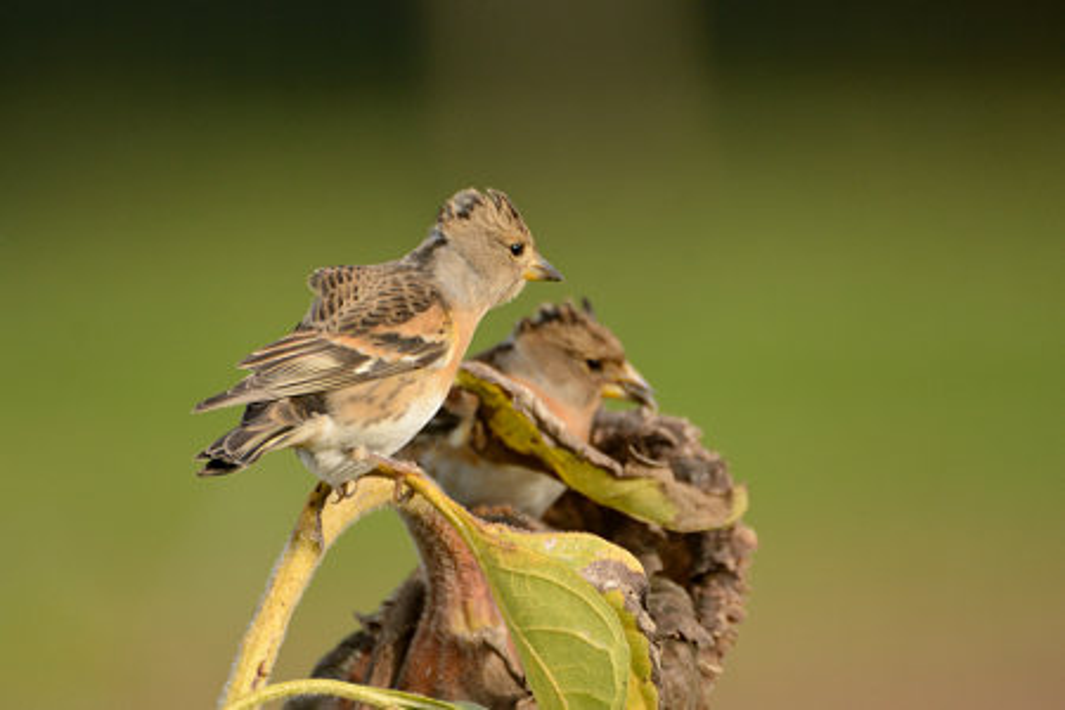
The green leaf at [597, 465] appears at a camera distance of seventy-three centimetres.
